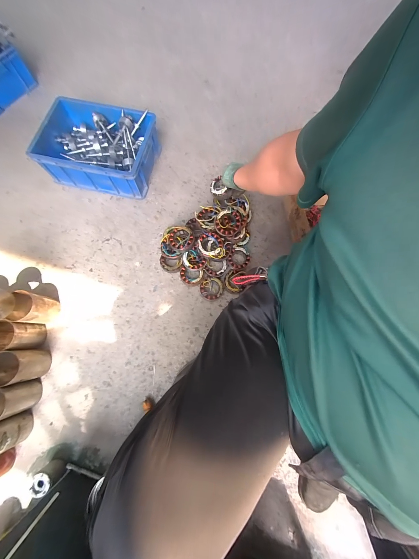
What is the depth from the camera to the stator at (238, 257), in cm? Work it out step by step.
Edge pixels: (238, 246), (238, 270)
Actual span across the view ≈ 8.7 cm
Span in pixels = 270 - 246 = 24 px
Focal length ≈ 210 px
Distance from the camera = focal length * actual span / span in pixels = 210 * 8.7 / 24 = 76.1 cm
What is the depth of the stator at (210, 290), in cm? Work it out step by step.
Edge pixels: (199, 288), (223, 288)
Actual span across the view ≈ 8.5 cm
Span in pixels = 223 - 199 = 24 px
Distance from the camera = focal length * actual span / span in pixels = 210 * 8.5 / 24 = 74.4 cm
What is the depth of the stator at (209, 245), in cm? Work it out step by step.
Edge pixels: (197, 245), (224, 245)
Actual span across the view ≈ 9.3 cm
Span in pixels = 224 - 197 = 27 px
Distance from the camera = focal length * actual span / span in pixels = 210 * 9.3 / 27 = 72.3 cm
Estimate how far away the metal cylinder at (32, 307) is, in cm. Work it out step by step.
Edge pixels: (12, 293), (60, 307)
Actual span across the view ≈ 16.3 cm
Span in pixels = sqrt((60 - 12)^2 + (307 - 293)^2) = 50 px
Distance from the camera = focal length * actual span / span in pixels = 210 * 16.3 / 50 = 68.5 cm
